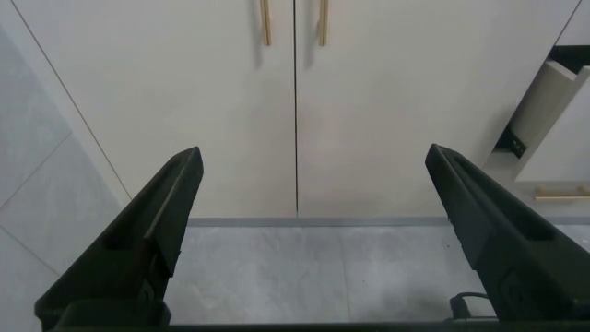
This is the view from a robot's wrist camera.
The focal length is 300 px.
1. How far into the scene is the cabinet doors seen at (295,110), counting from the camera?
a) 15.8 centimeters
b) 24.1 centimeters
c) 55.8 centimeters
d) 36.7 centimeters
c
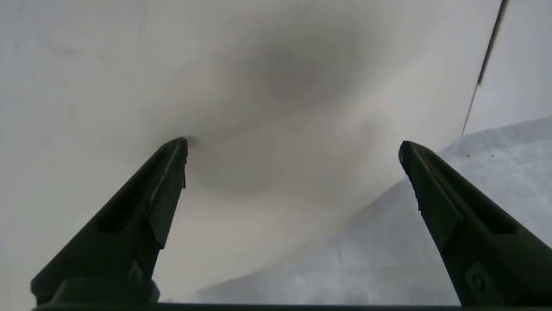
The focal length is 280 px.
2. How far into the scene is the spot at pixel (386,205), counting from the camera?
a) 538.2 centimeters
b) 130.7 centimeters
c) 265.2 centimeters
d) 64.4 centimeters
d
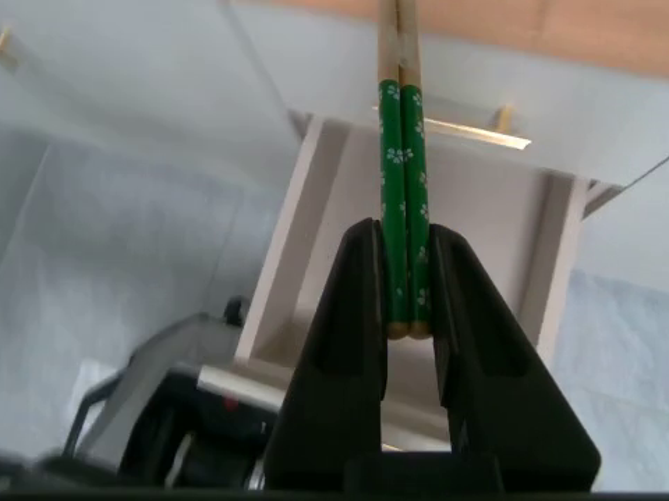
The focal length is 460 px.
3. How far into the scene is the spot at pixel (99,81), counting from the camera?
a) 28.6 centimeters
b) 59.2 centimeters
b
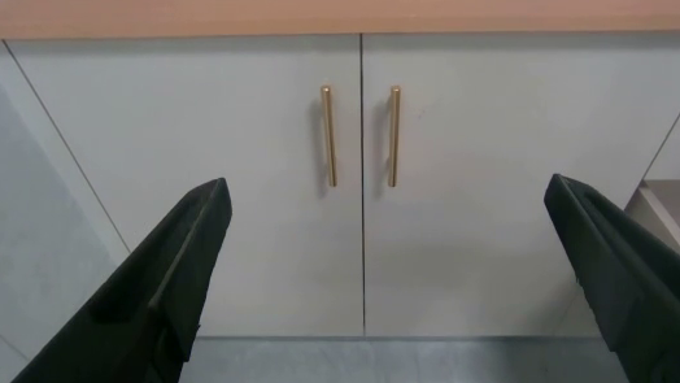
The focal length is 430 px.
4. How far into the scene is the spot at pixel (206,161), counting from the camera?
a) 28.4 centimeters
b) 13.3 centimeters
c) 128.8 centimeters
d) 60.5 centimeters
d
